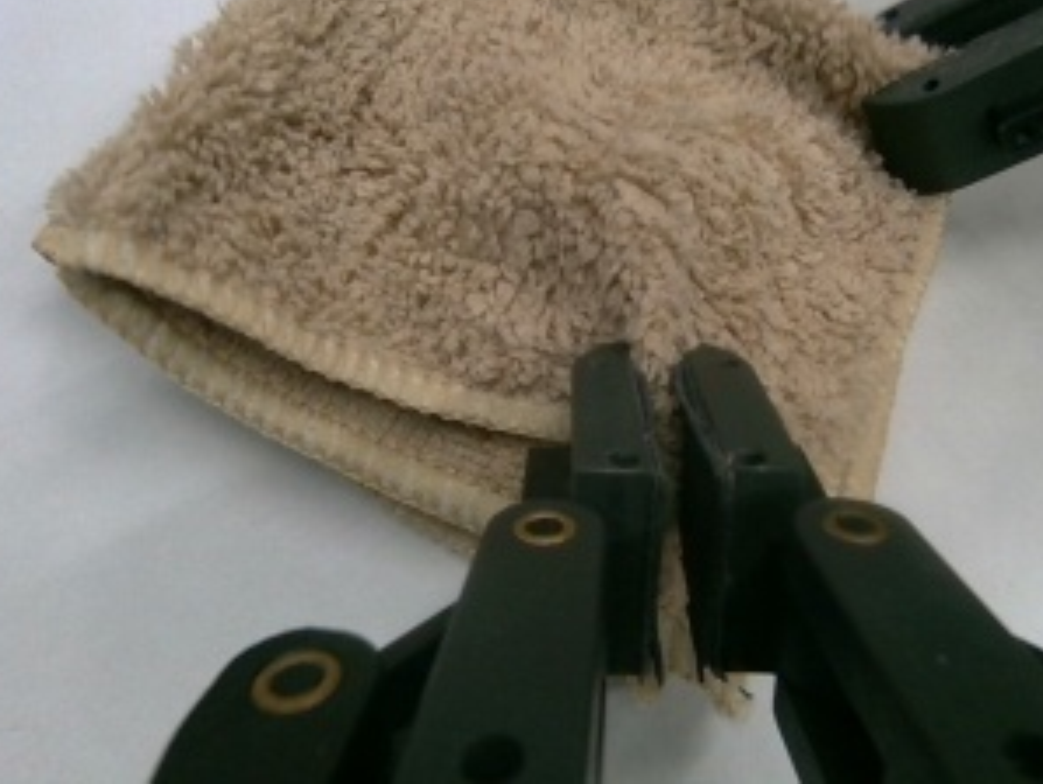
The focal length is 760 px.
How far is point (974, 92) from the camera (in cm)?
12.9
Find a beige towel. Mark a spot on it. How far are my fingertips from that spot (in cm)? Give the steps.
Where the fingertips would meet: at (643, 415), depth ≈ 11.4 cm
Beige towel: at (491, 155), depth ≈ 10.5 cm
Ahead = object depth - fingertip depth = 10.5 - 11.4 = -0.9 cm
Right of the fingertips ≈ -2.2 cm
Down from the fingertips ≈ -3.6 cm
Straight-line distance = √(ahead² + right² + down²) = √((-0.9)² + (-2.2)² + (-3.6)²) = 4.3 cm
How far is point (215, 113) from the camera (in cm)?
9.7
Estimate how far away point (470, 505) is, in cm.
9.5
